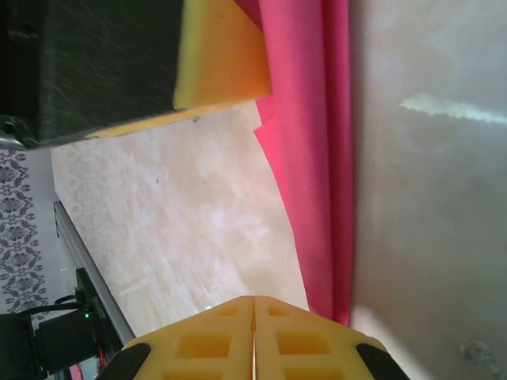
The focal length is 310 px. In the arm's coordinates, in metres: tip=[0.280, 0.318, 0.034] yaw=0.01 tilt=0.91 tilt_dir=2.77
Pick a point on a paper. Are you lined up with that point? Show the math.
Paper: at (317, 158)
Where the gripper would land if lowered vertically: (297, 292)
Gap right in the picture: about 0.010 m
Gap up in the picture: about 0.046 m
Picture right, in the arm's axes = (cos(yaw), sin(yaw)) = (cos(0.01), sin(0.01)) = (1.000, 0.010)
Picture up, in the arm's axes = (-sin(yaw), cos(yaw)) = (-0.010, 1.000)
Move = gap right * picture right + gap up * picture up = 0.010 * (1.000, 0.010) + 0.046 * (-0.010, 1.000) = (0.010, 0.046) m
New position = tip + move = (0.280, 0.318) + (0.010, 0.046) = (0.290, 0.364) m
Distance to move = sqrt(0.010^2 + 0.046^2) = 0.047 m
Lined up (within 0.02 m)? 0.047 >= 0.02, so no
